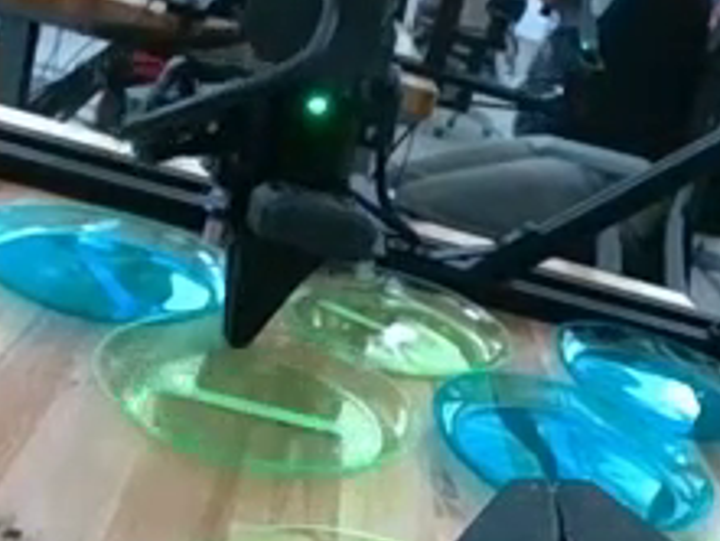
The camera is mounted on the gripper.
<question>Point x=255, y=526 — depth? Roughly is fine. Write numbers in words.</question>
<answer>Forty-three centimetres</answer>
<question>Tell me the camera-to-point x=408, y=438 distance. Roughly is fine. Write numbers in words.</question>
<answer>Fifty-four centimetres</answer>
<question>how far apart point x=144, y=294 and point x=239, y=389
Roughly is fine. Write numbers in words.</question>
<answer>Eleven centimetres</answer>
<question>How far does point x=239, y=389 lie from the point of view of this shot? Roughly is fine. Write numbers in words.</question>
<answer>Fifty-five centimetres</answer>
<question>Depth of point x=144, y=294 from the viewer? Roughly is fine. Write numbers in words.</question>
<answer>Sixty-two centimetres</answer>
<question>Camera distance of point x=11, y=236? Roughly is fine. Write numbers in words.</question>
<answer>Sixty-four centimetres</answer>
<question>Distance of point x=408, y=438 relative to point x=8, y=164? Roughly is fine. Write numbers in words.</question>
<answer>Thirty-eight centimetres</answer>
